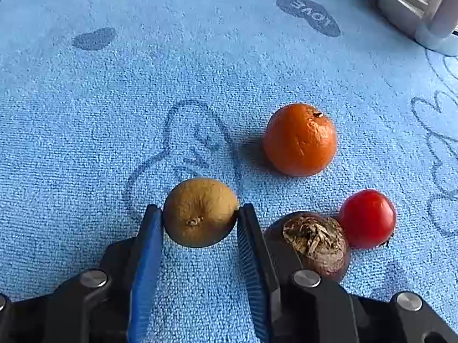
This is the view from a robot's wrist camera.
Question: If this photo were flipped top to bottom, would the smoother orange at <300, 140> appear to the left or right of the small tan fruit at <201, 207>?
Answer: right

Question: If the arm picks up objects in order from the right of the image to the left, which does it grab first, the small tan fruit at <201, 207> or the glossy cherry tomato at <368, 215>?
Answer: the glossy cherry tomato

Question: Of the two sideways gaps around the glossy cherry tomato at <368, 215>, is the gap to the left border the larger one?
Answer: yes

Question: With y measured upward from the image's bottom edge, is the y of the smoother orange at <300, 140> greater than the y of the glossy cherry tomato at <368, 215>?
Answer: yes

